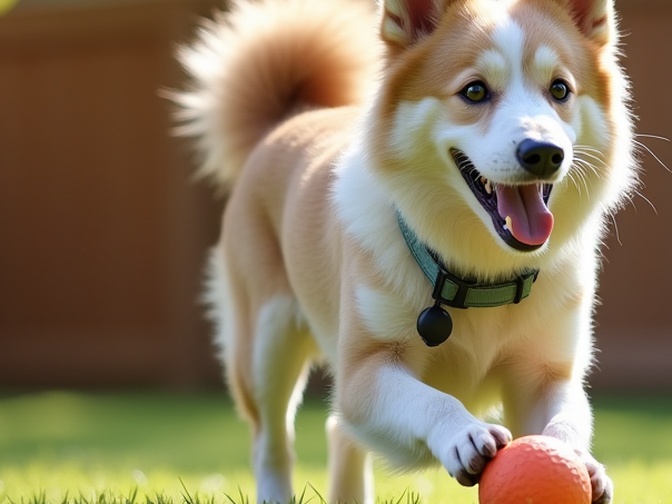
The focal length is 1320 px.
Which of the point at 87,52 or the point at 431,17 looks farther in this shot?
the point at 87,52

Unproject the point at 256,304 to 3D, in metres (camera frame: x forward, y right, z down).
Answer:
(4.40, -0.26, 0.17)

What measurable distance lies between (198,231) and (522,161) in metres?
6.81

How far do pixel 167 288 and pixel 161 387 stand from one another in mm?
729

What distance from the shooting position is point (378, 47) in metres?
3.97

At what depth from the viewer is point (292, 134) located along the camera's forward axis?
178 inches

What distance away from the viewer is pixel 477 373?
344 cm

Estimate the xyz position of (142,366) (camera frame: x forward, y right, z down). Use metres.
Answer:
(9.92, -1.43, 0.85)

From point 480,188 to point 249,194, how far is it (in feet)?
4.69

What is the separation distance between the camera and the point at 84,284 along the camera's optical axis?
10.4m

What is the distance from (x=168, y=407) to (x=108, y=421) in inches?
29.6

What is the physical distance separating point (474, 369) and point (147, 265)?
22.7 feet

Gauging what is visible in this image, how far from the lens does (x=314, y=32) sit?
4712 millimetres

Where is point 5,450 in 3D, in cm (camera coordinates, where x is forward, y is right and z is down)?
(646, -159, 95)

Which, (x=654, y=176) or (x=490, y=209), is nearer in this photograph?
(x=490, y=209)

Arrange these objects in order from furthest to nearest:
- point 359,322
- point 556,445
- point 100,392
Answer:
point 100,392
point 359,322
point 556,445

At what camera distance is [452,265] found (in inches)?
132

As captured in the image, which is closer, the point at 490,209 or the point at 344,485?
the point at 490,209

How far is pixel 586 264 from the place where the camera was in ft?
11.6

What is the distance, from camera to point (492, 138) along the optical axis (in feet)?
10.2

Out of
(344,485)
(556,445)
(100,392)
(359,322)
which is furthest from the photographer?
(100,392)

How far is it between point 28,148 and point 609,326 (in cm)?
487

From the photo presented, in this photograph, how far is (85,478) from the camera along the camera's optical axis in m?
4.39
